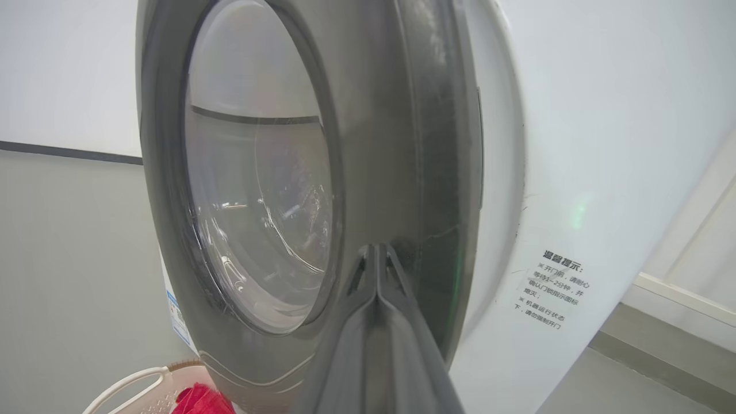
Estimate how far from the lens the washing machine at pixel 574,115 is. 152 millimeters
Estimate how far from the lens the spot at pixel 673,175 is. 131 millimeters
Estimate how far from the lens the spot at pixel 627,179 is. 143 millimeters
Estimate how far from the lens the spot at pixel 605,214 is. 154 millimeters
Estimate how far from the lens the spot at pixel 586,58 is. 141 millimeters
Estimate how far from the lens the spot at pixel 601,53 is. 136 millimeters
